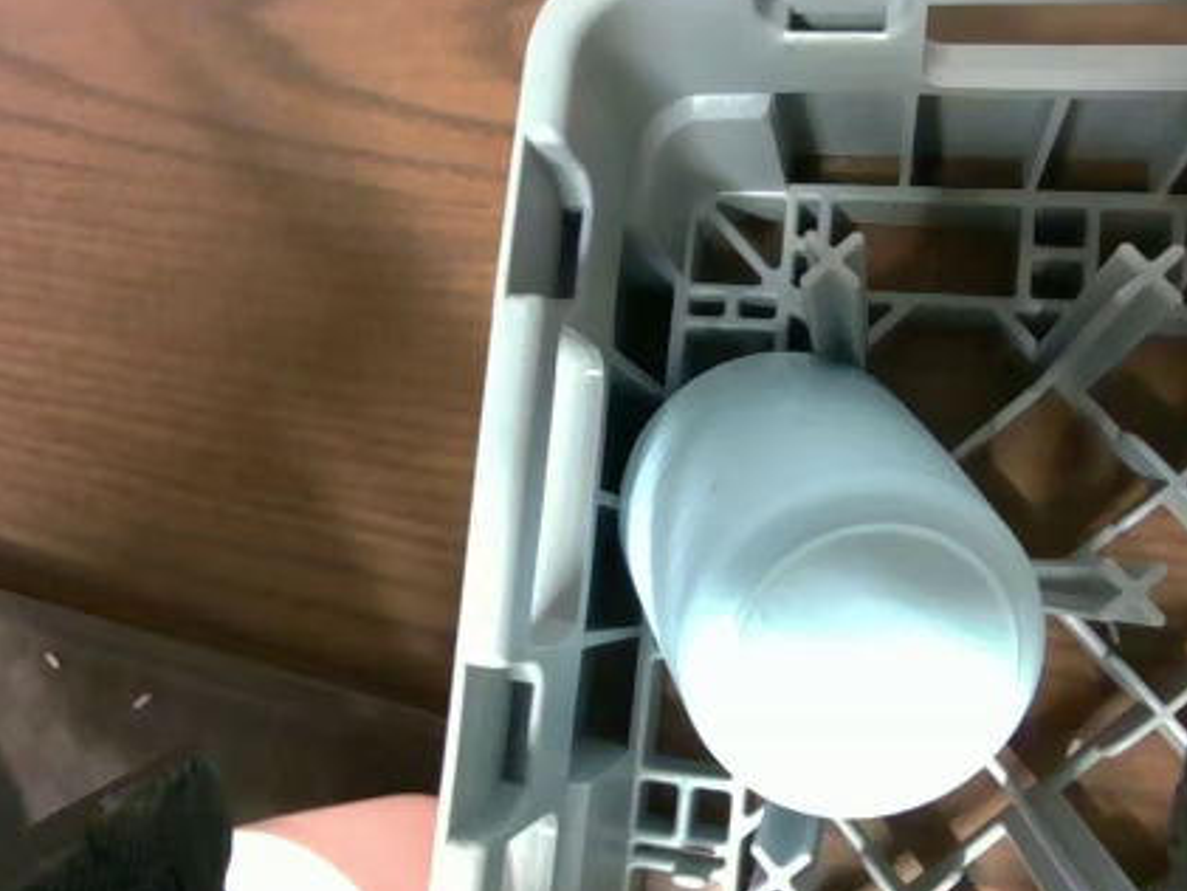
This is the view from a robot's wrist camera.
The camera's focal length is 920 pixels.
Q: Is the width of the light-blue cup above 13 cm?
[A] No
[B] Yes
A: [A]
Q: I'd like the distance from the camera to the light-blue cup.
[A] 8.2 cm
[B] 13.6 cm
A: [B]
